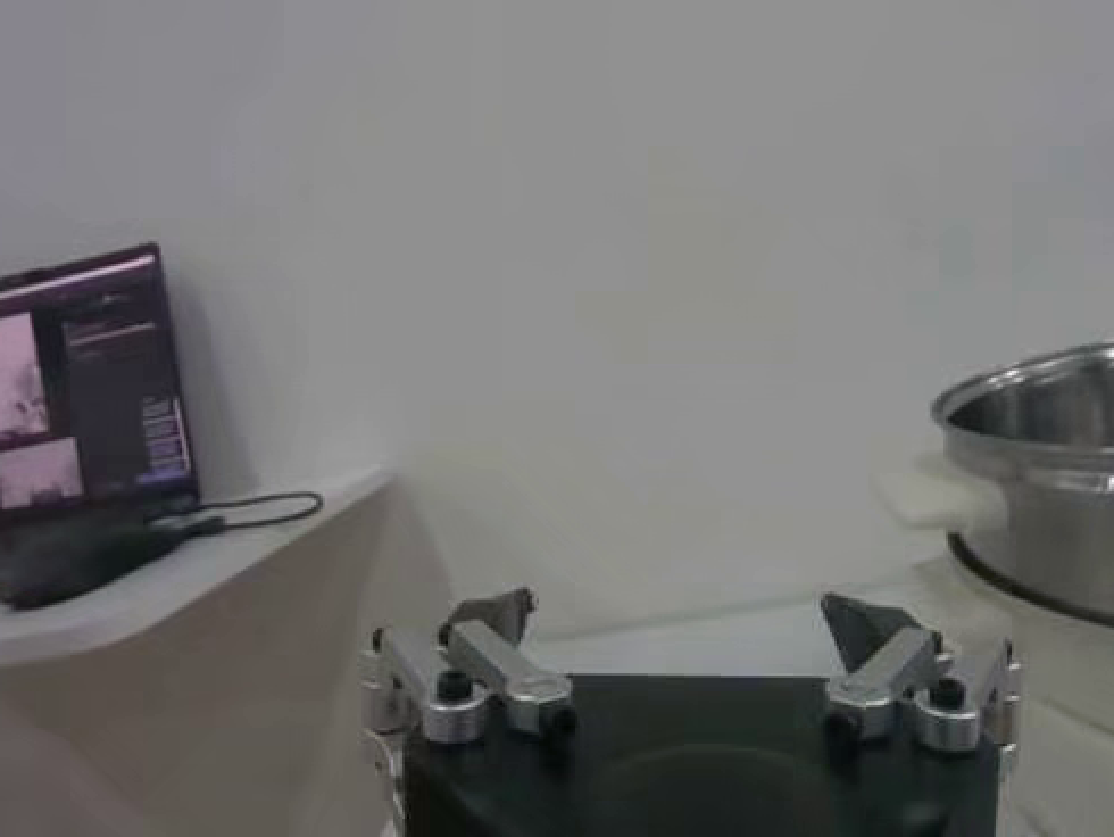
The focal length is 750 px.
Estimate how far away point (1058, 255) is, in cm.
64.1
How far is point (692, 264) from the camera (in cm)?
69.4
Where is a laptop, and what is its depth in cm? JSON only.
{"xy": [53, 426], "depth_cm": 76.6}
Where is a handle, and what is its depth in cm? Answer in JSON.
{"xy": [944, 499], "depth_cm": 35.0}
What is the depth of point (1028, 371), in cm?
46.8
